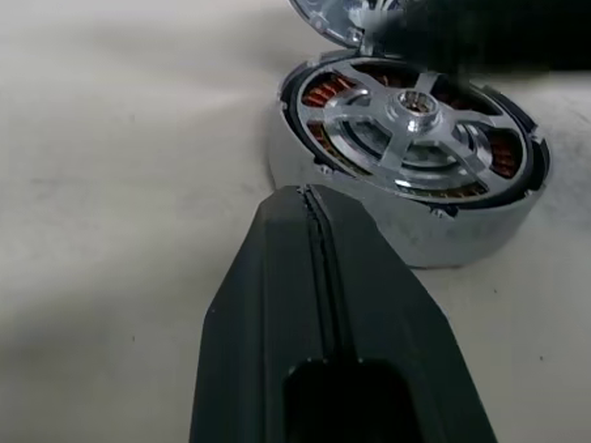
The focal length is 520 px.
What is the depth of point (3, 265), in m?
0.14
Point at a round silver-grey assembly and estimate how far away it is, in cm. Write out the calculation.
Location: (447, 164)
Opposite edges: (288, 80), (524, 220)
Size in pixels = √((524 − 288)² + (220 − 80)²) = 274 px
Physical size ≈ 8.8 cm
Distance = focal length × physical size / size in pixels = 520 × 8.8 / 274 = 16.7 cm
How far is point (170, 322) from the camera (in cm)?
13.6
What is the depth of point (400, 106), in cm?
17.2
